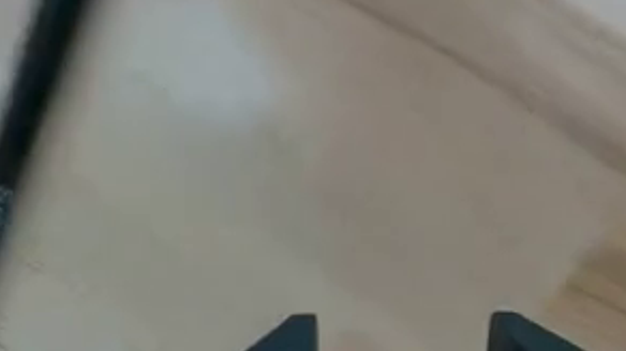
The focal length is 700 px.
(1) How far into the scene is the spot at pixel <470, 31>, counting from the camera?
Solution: 10.6 cm.
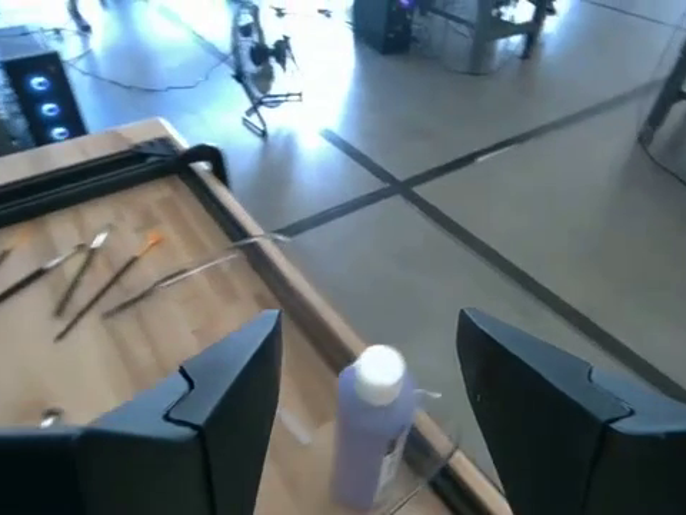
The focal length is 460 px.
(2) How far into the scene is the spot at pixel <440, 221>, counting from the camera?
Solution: 196.9 cm.
